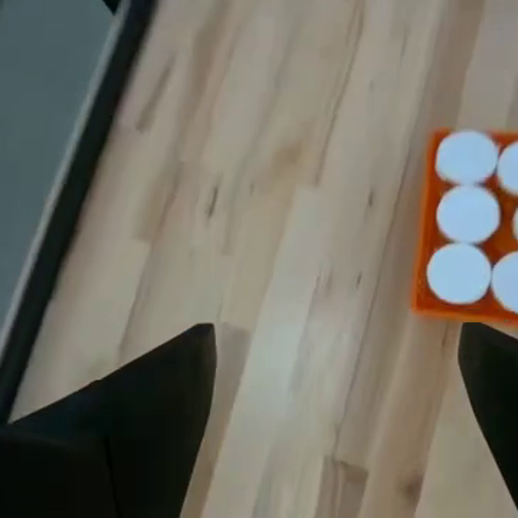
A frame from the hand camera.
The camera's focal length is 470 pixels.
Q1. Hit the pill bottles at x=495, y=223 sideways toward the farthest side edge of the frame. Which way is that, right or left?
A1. Left.

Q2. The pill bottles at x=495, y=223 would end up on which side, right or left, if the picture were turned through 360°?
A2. Right.

